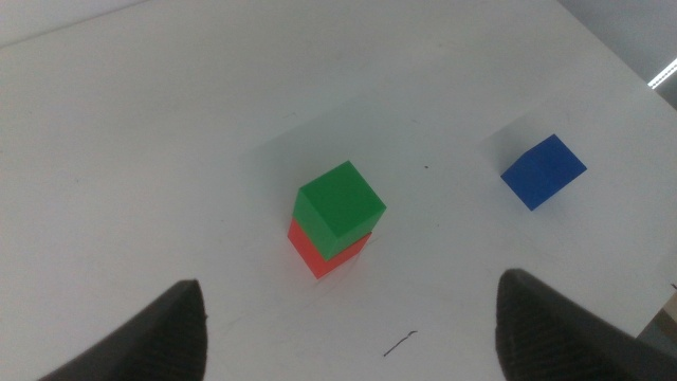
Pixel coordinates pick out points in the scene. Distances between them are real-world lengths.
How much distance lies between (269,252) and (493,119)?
32.3 centimetres

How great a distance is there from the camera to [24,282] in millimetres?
402

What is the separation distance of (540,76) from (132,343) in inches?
25.77

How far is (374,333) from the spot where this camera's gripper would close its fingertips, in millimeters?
328

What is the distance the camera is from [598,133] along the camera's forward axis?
1.962 ft

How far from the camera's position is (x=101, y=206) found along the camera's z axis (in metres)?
0.448

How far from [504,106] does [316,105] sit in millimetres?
236

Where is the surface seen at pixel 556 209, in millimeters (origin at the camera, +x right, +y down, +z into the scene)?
(241, 20, 531)

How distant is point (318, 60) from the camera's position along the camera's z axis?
596mm

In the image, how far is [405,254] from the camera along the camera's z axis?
1.558 ft

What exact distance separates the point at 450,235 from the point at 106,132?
0.367m

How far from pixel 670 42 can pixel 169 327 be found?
0.788 m

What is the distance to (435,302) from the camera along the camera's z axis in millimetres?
455

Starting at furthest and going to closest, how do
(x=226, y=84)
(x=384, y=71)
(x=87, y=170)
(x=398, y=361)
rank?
(x=384, y=71) > (x=226, y=84) > (x=87, y=170) > (x=398, y=361)

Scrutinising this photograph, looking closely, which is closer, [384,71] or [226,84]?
[226,84]

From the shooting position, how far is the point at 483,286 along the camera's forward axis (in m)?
0.470

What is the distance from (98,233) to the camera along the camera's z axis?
434 millimetres

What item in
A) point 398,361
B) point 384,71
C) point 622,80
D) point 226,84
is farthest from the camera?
point 622,80

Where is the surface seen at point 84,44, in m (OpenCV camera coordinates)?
(-0.281, -0.161, 0.533)

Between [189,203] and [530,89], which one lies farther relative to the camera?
[530,89]

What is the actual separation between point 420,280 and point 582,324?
0.382 m

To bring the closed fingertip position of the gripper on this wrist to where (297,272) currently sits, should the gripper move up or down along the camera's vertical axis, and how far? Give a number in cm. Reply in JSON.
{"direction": "down", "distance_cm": 4.6}

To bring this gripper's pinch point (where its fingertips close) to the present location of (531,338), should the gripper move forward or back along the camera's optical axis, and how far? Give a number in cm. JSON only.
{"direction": "back", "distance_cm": 2.0}

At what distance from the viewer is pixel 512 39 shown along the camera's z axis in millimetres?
669

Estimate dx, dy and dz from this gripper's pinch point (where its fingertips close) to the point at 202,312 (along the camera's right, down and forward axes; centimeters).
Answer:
(-3.8, -0.1, 0.1)

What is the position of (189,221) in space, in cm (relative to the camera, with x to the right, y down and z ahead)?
(-14.1, 3.0, 45.6)
